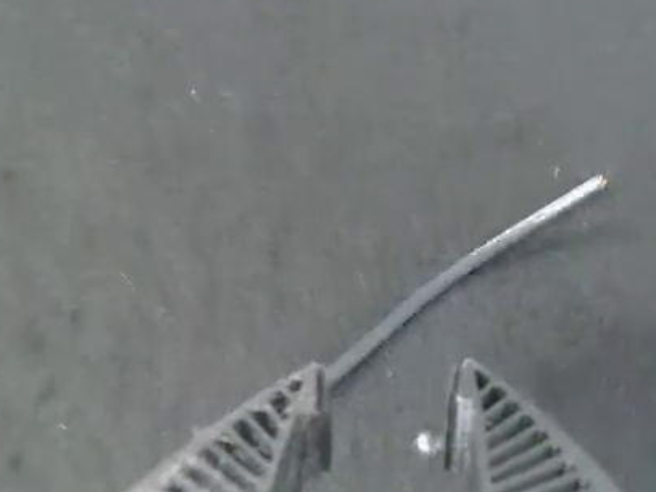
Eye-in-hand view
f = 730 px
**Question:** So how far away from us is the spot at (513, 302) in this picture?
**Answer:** About 21.1 centimeters from the camera.

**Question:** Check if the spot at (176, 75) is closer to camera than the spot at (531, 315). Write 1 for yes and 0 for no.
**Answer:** 0

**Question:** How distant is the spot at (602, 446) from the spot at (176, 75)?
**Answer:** 18.0 centimeters

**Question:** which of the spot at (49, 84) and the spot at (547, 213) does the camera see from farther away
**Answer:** I think the spot at (49, 84).

